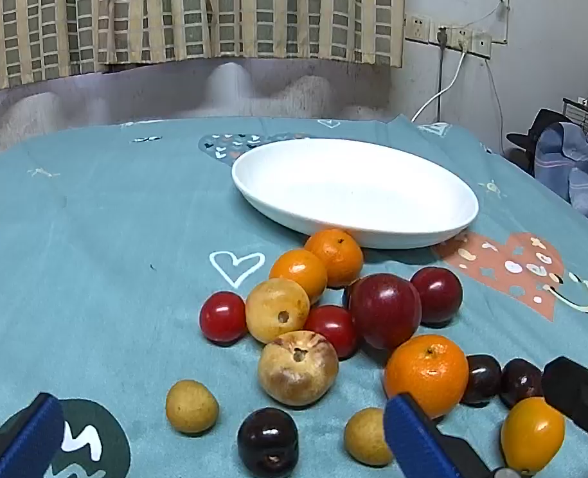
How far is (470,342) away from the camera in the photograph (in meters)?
0.244

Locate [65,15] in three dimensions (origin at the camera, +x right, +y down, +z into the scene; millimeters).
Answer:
(-564, -623, 802)

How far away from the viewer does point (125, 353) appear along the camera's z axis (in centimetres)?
21.2

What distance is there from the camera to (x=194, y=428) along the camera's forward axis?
166 mm

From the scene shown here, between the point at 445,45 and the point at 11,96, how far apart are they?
1.397 m

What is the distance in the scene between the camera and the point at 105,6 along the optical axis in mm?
780

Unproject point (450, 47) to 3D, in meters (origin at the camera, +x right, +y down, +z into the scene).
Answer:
(0.545, -0.643, 1.142)

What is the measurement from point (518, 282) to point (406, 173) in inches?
8.35

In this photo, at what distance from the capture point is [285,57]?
102.2 cm

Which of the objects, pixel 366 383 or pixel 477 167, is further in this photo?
pixel 477 167

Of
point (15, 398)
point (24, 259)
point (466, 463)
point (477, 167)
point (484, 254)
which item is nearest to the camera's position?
point (466, 463)

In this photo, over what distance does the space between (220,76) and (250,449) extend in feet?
3.663

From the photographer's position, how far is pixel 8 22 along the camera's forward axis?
819 mm

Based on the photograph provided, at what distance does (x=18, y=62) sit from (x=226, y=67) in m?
0.641

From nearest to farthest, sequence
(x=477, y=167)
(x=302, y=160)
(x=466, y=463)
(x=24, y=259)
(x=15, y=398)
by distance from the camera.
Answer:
(x=466, y=463), (x=15, y=398), (x=24, y=259), (x=302, y=160), (x=477, y=167)

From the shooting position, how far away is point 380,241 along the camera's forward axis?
1.015 feet

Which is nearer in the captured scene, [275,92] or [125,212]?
[125,212]

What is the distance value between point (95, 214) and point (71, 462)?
0.893ft

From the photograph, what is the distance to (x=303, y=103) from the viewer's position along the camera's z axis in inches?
46.23

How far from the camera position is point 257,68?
3.603 ft

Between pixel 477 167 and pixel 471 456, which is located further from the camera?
pixel 477 167

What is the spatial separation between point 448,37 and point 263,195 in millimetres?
1111

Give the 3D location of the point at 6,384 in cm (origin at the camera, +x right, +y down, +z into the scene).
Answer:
(-16.4, 8.2, 17.2)
